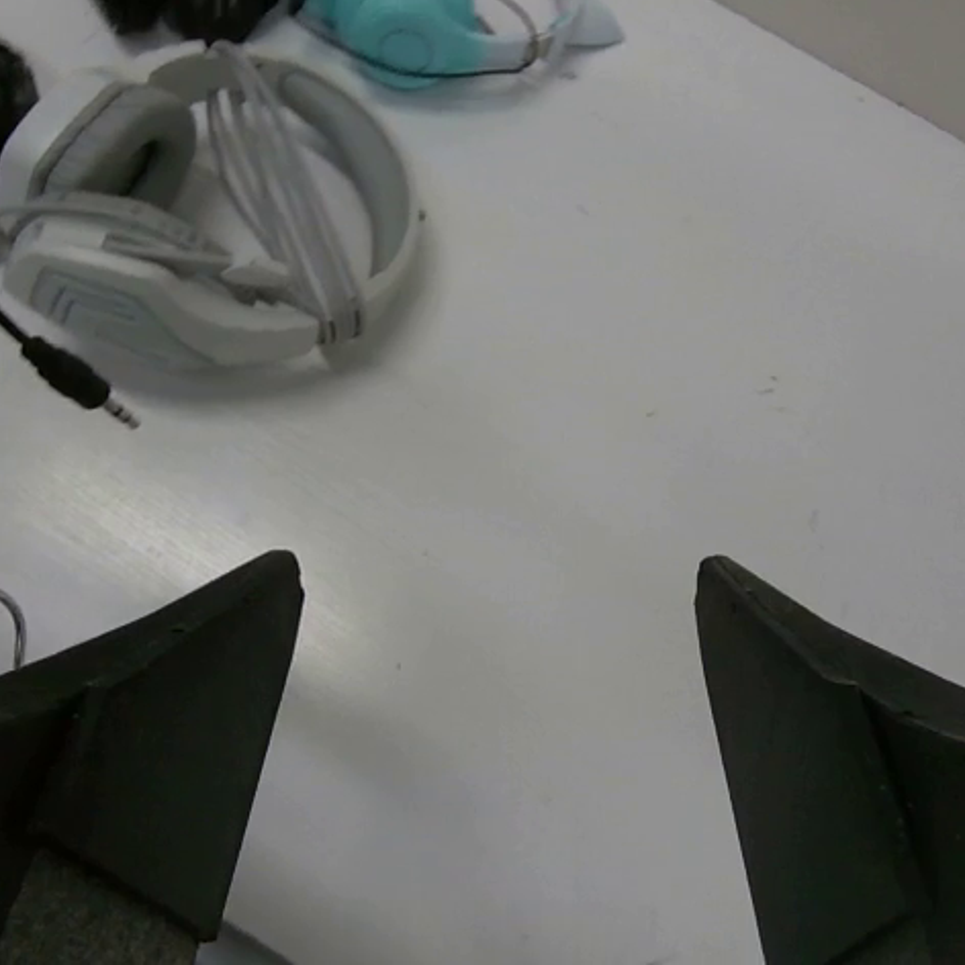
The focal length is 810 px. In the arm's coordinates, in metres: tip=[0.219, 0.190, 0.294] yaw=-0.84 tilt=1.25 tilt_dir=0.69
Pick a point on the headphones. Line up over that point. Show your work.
Headphones: at (131, 279)
Spot straight below the gripper: (444, 708)
Gap right in the picture ≈ -0.154 m
Gap up in the picture ≈ 0.179 m
Picture right, in the arm's axes = (cos(yaw), sin(yaw)) = (cos(-0.84), sin(-0.84)) = (0.667, -0.745)
Picture up, in the arm's axes = (-sin(yaw), cos(yaw)) = (0.745, 0.667)
Move = gap right · picture right + gap up · picture up = -0.154 · (0.667, -0.745) + 0.179 · (0.745, 0.667) = (0.031, 0.234) m
Target = tip + move = (0.219, 0.190) + (0.031, 0.234) = (0.250, 0.424) m
Length of the move = √(0.031² + 0.234²) = 0.236 m
Lined up to begin with (within 0.02 m)? 0.236 ≥ 0.02, so no
